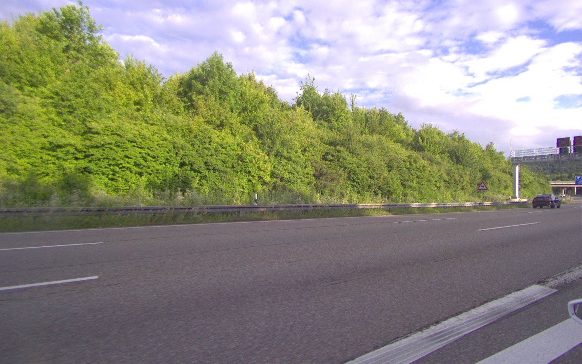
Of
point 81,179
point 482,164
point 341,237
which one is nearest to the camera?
point 341,237

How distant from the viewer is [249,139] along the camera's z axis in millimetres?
24259

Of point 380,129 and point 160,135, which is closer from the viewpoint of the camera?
point 160,135

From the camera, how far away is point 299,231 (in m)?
9.56

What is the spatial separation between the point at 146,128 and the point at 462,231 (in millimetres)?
18406

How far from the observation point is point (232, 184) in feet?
66.1

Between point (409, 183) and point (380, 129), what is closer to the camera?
point (409, 183)

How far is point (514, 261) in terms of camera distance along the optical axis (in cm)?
614

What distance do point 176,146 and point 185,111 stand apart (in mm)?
6450

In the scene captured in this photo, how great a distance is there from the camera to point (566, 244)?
8.04 m

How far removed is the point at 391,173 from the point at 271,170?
12.3m

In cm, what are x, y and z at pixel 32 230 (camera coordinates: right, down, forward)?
(-823, 142, 943)

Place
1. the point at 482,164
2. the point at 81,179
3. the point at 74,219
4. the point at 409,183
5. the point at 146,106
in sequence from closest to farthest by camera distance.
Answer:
1. the point at 74,219
2. the point at 81,179
3. the point at 146,106
4. the point at 409,183
5. the point at 482,164

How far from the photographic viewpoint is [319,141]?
27413mm

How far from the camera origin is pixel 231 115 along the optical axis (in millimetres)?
25772

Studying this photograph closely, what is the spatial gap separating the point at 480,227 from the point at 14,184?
2051 centimetres

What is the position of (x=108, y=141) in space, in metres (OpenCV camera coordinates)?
(-10.69, -2.37, 17.31)

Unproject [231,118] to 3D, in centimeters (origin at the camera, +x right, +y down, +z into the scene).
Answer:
(-529, -540, 2559)

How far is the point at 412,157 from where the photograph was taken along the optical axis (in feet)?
106

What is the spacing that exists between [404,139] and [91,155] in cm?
4367

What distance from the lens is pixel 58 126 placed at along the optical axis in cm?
1811

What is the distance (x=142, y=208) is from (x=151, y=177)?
19.0 feet

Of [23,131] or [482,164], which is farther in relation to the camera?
[482,164]
